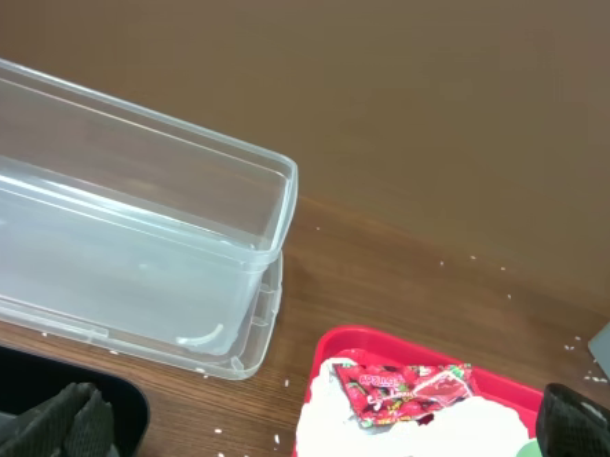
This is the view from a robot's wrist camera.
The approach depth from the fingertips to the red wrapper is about 0.181 meters.
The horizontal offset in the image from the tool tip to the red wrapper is 0.054 meters right.
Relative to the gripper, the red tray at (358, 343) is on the right.
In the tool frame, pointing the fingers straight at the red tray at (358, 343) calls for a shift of 0.030 meters right and 0.167 meters down.
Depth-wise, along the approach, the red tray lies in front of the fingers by 0.235 meters.
